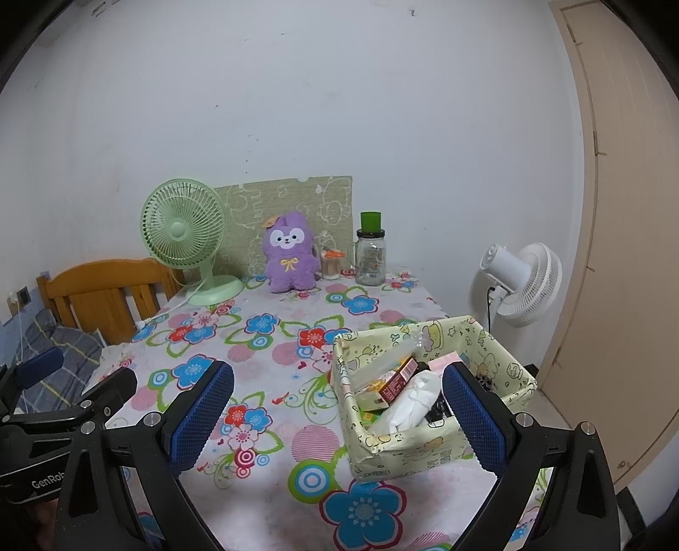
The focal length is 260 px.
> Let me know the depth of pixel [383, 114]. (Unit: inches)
~24.5 in
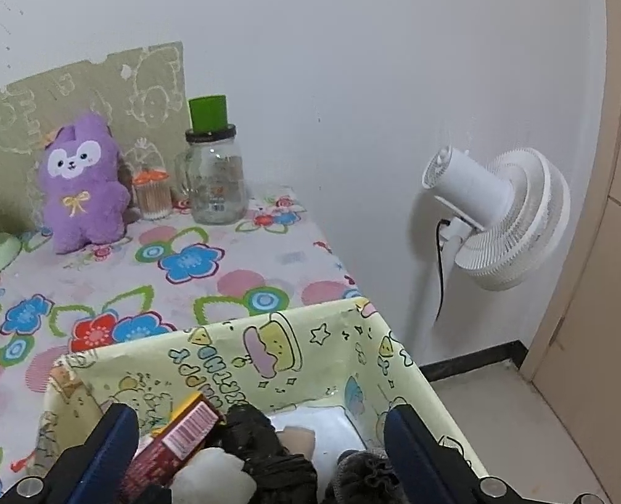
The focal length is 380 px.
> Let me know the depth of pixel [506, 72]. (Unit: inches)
~27.5 in
